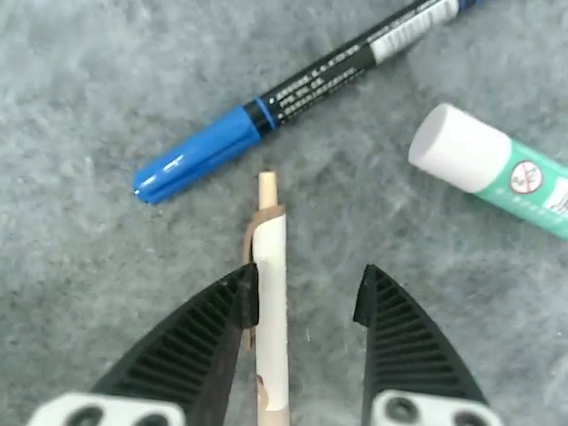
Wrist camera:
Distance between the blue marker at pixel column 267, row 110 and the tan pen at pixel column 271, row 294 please 5.7 cm
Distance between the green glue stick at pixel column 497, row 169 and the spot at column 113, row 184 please 11.6 cm
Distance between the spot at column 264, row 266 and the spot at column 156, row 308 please 4.0 cm
